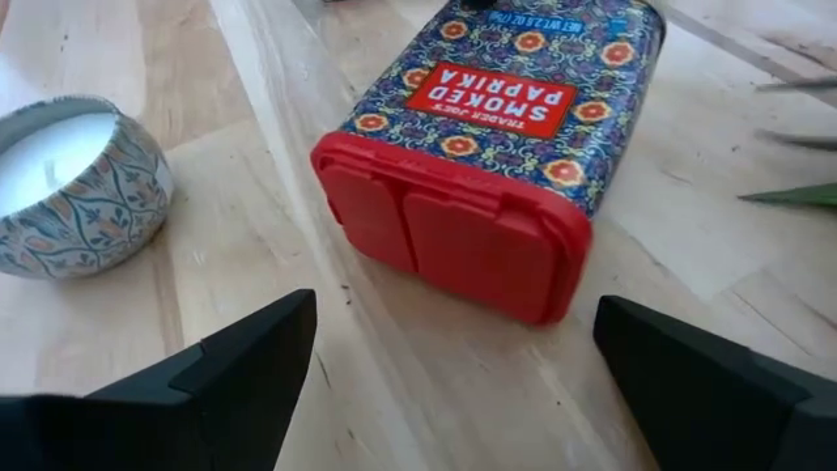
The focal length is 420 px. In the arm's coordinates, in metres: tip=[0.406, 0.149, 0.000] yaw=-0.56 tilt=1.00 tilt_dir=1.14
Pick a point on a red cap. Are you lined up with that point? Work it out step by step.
Red cap: pixel (451, 236)
Where the gripper would land if it went straight down: (466, 324)
Offset right in the image ≈ 0.002 m
Offset up in the image ≈ 0.007 m
Image right, in the arm's axes = (cos(yaw), sin(yaw)) = (cos(-0.56), sin(-0.56)) = (0.847, -0.531)
Image up, in the arm's axes = (-sin(yaw), cos(yaw)) = (0.531, 0.847)
Move = offset right × image right + offset up × image up = 0.002 × (0.847, -0.531) + 0.007 × (0.531, 0.847) = (0.005, 0.005) m
New position = tip + move = (0.406, 0.149) + (0.005, 0.005) = (0.411, 0.154) m
Length of the move = √(0.005² + 0.005²) = 0.007 m
Lined up (within 0.02 m)? 0.007 < 0.02, so yes
